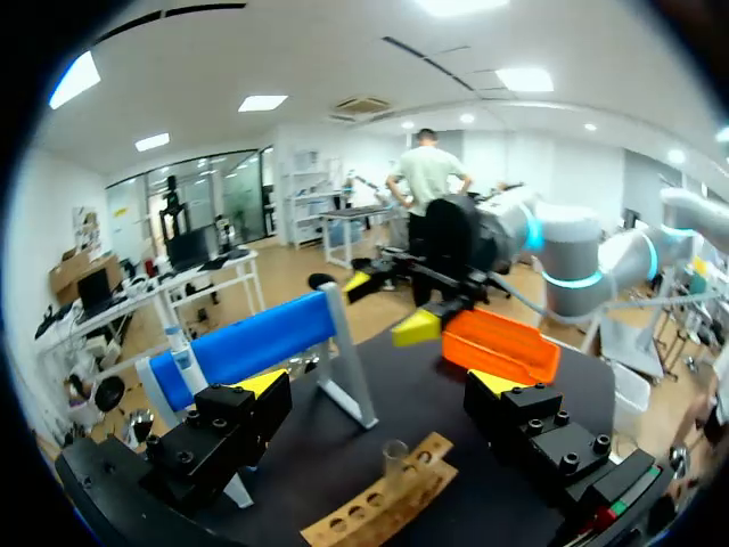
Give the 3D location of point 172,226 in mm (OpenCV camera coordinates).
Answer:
(-2370, -681, 2026)

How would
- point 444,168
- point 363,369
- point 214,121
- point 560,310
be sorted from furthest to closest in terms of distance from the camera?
point 214,121
point 444,168
point 363,369
point 560,310

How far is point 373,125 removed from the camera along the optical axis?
4.438 meters

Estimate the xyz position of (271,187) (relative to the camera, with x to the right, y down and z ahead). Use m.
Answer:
(-2.499, -2.340, 5.124)

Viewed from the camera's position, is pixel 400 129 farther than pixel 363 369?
Yes

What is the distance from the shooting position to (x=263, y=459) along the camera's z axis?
1.040 feet

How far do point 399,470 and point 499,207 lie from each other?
34.1cm

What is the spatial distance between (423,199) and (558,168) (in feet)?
12.604

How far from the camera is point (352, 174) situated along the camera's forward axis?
2591 millimetres

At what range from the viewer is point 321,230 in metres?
4.585

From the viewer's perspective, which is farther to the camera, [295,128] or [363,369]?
[295,128]

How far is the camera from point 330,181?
15.124ft

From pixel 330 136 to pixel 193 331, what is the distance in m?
4.522

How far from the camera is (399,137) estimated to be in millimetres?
5605

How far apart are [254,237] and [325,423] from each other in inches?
235.20

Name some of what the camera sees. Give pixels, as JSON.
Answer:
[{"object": "wooden rack", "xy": [383, 501]}, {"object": "clear test tube", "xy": [393, 458]}]

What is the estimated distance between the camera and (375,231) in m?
5.312

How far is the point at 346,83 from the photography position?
2.353 metres
